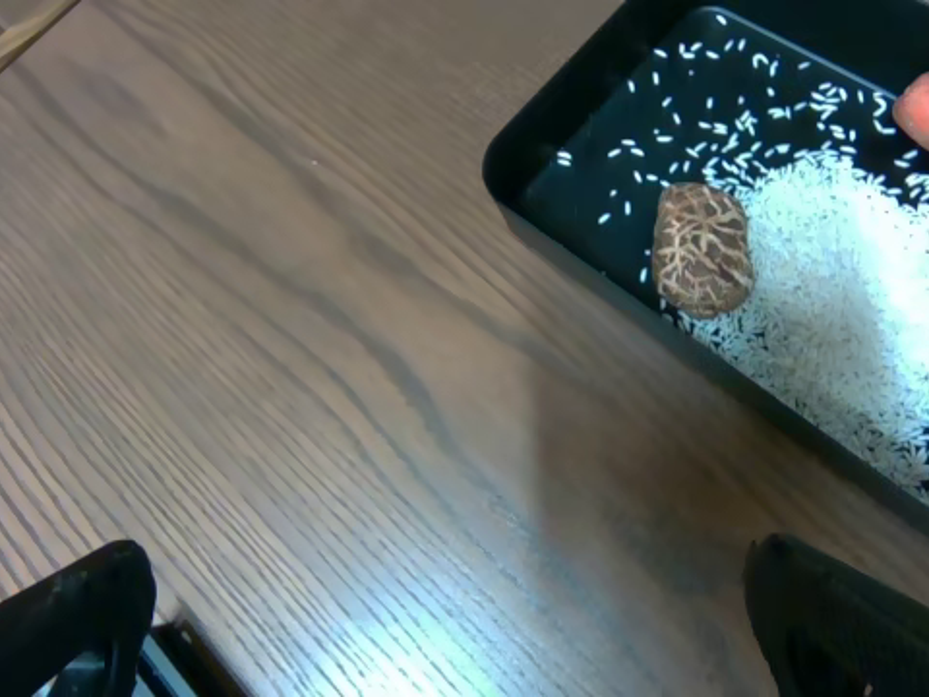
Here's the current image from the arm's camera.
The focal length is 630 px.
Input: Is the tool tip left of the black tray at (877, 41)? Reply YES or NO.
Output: YES
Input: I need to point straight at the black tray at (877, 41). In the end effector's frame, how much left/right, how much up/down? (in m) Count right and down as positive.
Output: [0.197, -0.074]
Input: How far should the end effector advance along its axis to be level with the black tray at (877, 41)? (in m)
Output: 0.249
